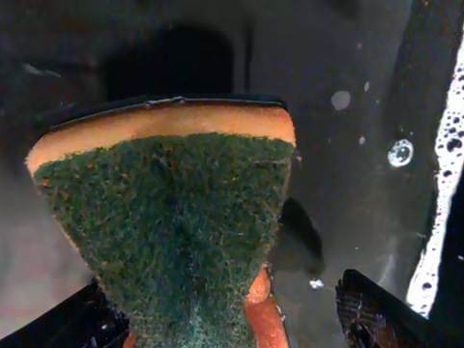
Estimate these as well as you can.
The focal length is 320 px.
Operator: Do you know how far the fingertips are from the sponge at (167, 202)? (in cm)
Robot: 4.6 cm.
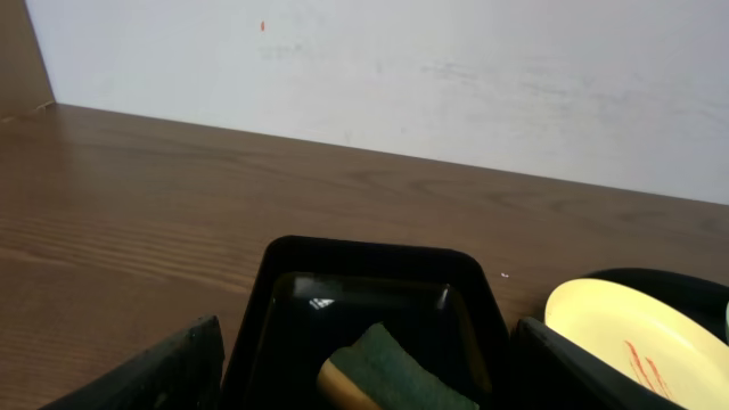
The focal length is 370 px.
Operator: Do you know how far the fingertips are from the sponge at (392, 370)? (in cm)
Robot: 16.3 cm.
